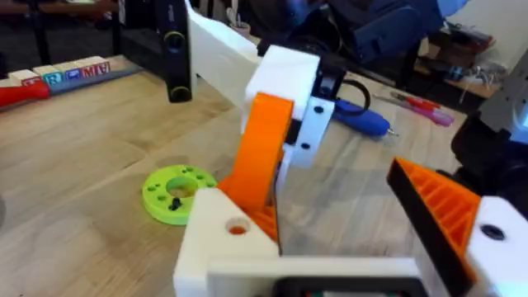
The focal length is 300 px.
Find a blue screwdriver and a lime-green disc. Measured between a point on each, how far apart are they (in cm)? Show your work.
Blue screwdriver: pixel (367, 123), depth: about 59.0 cm
Lime-green disc: pixel (175, 181), depth: about 37.4 cm
Difference in the image plane: about 32.9 cm
Depth difference = 59.0 - 37.4 = 21.6 cm
Total distance = sqrt(difference in the image plane^2 + depth difference^2) = sqrt(32.9^2 + 21.6^2) = 39.4 cm
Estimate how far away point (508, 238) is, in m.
0.105
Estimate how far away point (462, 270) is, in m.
0.102
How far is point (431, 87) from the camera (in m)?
1.763
